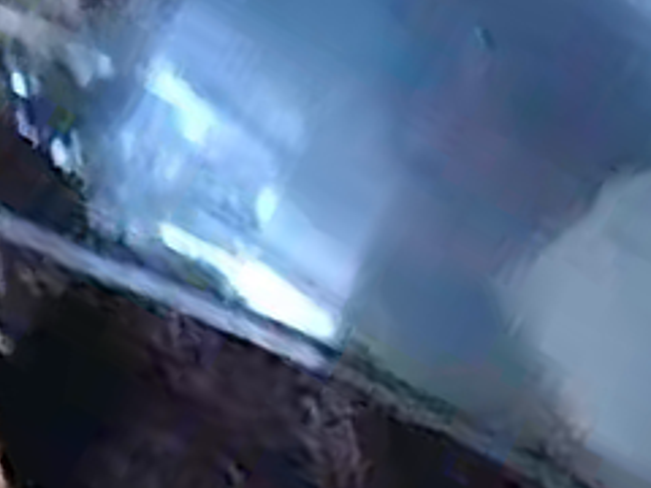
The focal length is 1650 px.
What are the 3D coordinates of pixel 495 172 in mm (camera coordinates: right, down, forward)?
(51, -21, 492)

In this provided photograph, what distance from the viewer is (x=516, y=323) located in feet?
1.604

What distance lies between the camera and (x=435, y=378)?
0.487 metres

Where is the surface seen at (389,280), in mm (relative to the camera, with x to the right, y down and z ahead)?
(19, 11, 490)

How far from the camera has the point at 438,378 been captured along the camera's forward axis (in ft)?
1.599

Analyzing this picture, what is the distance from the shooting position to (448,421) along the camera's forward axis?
48.6cm

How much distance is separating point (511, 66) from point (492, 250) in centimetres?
5.6

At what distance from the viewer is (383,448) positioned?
48.4cm

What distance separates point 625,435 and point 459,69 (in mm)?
119

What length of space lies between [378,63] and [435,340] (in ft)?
0.275

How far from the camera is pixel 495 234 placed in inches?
19.36

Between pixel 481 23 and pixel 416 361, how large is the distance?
0.103 meters

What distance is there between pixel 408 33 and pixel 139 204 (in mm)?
94

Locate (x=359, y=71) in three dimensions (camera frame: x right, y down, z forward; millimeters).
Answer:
(10, -51, 489)

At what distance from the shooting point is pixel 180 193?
0.488m

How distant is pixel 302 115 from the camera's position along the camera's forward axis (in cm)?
48.8

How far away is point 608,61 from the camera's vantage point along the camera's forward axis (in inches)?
19.31

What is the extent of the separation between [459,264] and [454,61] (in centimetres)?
6.1
